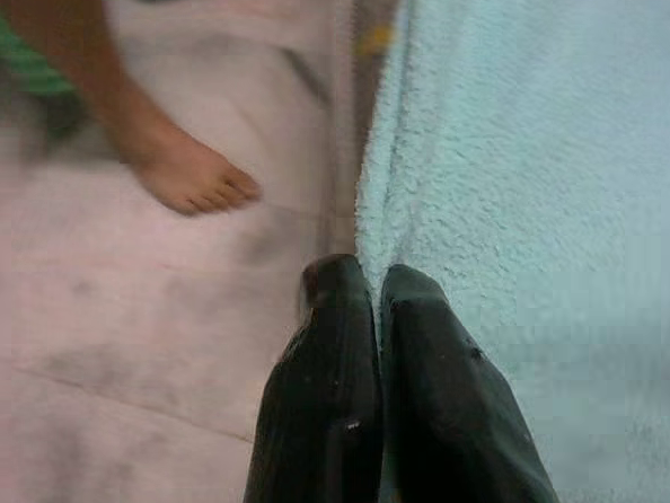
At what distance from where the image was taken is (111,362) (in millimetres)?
540

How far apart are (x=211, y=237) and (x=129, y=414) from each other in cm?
23.2

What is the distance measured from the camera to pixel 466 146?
0.107 metres

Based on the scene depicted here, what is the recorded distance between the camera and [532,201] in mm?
115

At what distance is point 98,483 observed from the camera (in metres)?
0.492

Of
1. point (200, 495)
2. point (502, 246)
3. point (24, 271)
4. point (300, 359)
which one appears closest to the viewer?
point (300, 359)

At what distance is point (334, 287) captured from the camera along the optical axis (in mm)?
77

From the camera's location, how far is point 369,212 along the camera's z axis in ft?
0.290

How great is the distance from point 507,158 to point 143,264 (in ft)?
1.833

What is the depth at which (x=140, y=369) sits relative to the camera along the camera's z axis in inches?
21.08

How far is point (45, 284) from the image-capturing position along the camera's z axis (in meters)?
0.579

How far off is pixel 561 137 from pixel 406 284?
0.074 m

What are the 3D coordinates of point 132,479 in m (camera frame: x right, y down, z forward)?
(-0.219, 0.247, 0.493)

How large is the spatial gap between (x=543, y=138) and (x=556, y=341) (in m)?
0.053

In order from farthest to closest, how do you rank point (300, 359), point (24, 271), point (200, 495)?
point (24, 271), point (200, 495), point (300, 359)

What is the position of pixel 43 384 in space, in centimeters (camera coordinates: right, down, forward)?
(-33.9, 15.4, 53.1)

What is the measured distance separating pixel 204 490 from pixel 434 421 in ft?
1.665

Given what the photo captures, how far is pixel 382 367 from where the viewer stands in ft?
0.253

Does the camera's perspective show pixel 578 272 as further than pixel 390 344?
Yes

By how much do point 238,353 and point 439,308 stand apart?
0.494m

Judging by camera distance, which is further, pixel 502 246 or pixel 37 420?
pixel 37 420

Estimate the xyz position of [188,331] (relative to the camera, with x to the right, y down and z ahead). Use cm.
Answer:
(-17.6, 9.6, 55.0)

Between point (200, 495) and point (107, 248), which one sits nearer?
point (200, 495)
